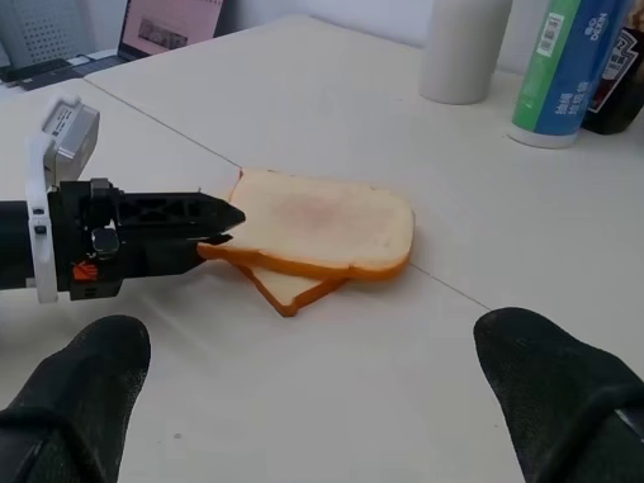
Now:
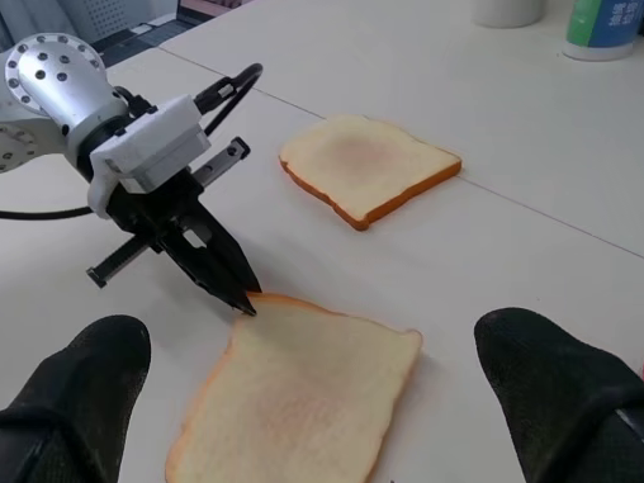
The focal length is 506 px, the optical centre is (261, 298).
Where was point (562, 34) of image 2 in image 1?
[508, 117]
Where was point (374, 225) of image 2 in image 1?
[303, 310]
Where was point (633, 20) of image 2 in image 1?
[578, 112]
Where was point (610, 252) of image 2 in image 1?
hidden
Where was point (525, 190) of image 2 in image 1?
[476, 283]
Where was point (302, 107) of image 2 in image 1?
[233, 161]
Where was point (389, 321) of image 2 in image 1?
[313, 444]
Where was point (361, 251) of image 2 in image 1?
[286, 343]
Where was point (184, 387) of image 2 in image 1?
out of view
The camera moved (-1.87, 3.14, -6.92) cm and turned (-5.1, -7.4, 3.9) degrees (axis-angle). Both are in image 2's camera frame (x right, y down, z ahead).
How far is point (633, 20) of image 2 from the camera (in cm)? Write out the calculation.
Same point in image 1: (578, 112)
Lens distortion: small
With the camera's turn undone = (578, 112) rotated by (5.1, 7.4, -3.9) degrees = (677, 10)
Disparity in x = 677 - 633 = 44 px
Pixels from centre = 677 - 261 = 416 px
Depth = (focal length * move right - pixels from centre * move ahead) / disparity = (506 * (-1.87) - 416 * (-6.92)) / 44 = (-946.22 - (-2878.72)) / 44 = 1932.5 / 44 = 43.9 cm
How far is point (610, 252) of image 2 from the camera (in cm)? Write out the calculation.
Same point in image 1: hidden, so can't triangulate
Estimated depth: about 31.5 cm
